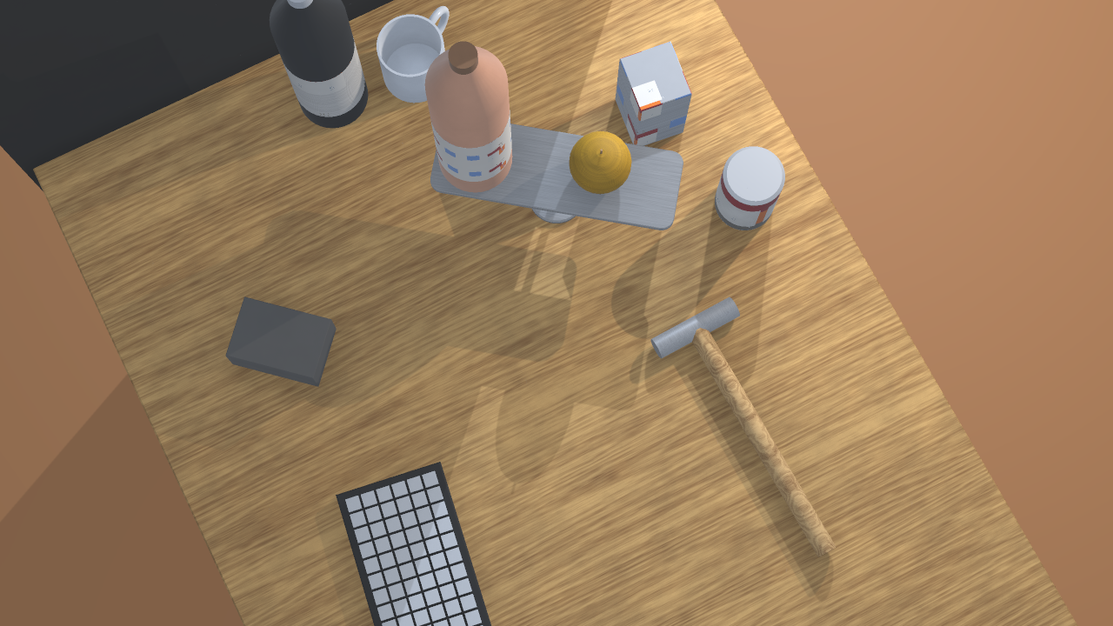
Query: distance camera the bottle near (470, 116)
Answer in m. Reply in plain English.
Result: 1.75 meters.
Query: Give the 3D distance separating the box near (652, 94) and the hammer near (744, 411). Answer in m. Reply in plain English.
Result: Somewhere around 0.39 meters.
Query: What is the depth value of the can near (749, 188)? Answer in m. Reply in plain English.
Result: Its depth is about 1.97 meters.
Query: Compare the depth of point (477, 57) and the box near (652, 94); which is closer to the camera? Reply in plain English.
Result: It's point (477, 57).
